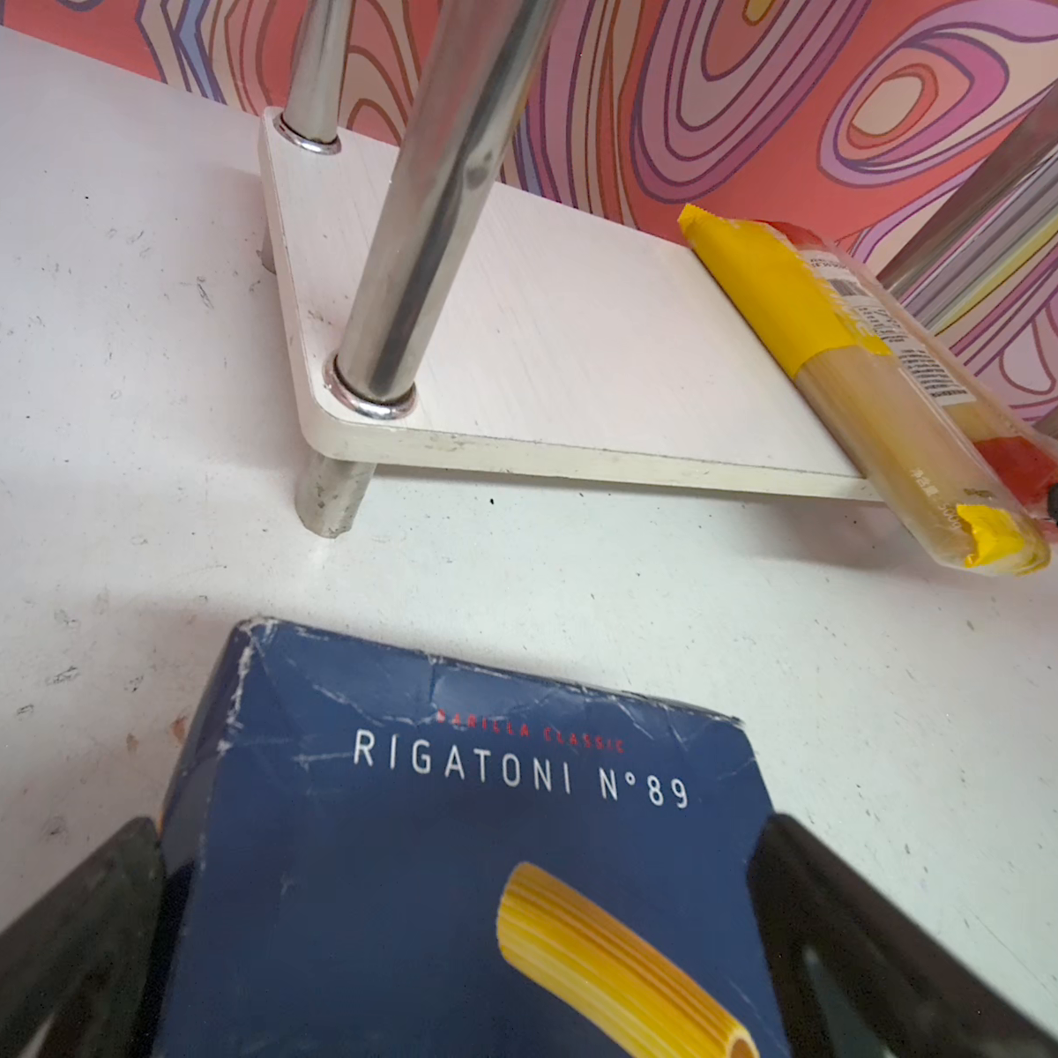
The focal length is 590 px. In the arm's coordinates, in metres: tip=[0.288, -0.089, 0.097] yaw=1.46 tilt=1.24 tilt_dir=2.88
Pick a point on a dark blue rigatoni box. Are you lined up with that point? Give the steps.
Dark blue rigatoni box: pixel (458, 846)
Going straight down, the gripper lands at: (402, 893)
Offset right in the image ≈ 0.011 m
Offset up in the image ≈ 0.008 m
Image right, in the arm's axes = (cos(yaw), sin(yaw)) = (cos(1.46), sin(1.46)) = (0.111, 0.994)
Image up, in the arm's axes = (-sin(yaw), cos(yaw)) = (-0.994, 0.111)
Move = offset right × image right + offset up × image up = 0.011 × (0.111, 0.994) + 0.008 × (-0.994, 0.111) = (-0.007, 0.012) m
Target = tip + move = (0.288, -0.089) + (-0.007, 0.012) = (0.281, -0.077) m
Distance to move = √((-0.007)² + 0.012²) = 0.014 m
Lined up (within 0.02 m)? 0.014 < 0.02, so yes
